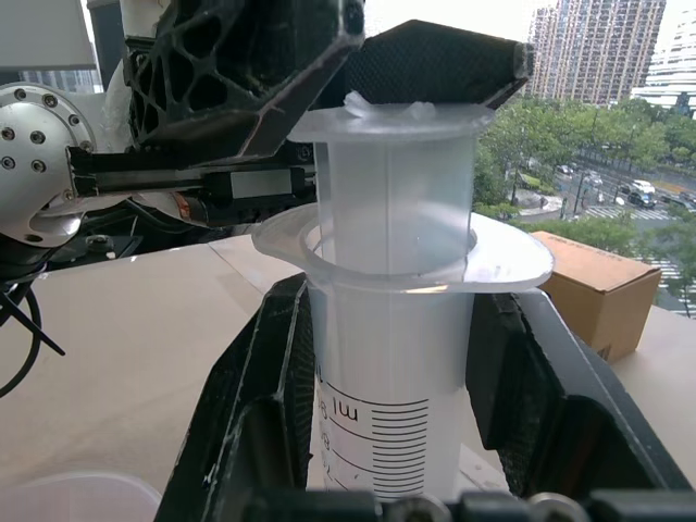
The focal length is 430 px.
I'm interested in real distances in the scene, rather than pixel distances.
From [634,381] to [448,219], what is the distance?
359mm

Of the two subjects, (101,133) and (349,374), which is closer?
(349,374)

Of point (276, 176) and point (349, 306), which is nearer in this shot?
point (349, 306)

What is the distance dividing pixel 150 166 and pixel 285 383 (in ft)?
0.20

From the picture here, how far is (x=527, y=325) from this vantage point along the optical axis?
6.9cm

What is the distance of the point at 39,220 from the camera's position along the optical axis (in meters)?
0.20

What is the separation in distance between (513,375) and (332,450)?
0.04 meters

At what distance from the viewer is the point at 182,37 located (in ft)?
0.22

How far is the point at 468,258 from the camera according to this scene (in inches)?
3.02

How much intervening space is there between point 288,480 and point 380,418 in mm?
25

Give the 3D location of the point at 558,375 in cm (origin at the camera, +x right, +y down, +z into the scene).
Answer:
(3.0, 1.6, 6.0)

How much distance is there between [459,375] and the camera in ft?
0.28

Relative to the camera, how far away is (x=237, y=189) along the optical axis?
11.1 cm

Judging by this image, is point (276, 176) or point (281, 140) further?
point (276, 176)

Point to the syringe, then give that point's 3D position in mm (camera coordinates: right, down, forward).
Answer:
(394, 359), at (10, 18, 79)

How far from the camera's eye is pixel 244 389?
61 millimetres

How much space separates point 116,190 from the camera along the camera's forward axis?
0.310 ft

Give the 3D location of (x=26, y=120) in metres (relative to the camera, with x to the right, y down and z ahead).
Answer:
(-0.130, -0.058, 0.174)
